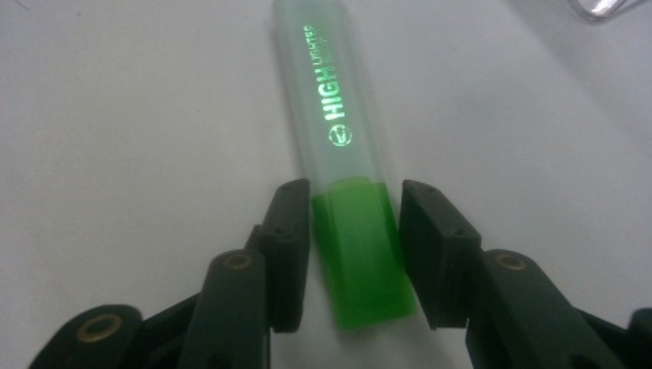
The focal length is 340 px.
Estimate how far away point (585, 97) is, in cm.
12.7
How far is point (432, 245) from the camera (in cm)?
7.2
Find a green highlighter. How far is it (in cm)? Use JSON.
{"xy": [369, 288], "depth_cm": 8.2}
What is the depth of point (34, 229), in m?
0.11
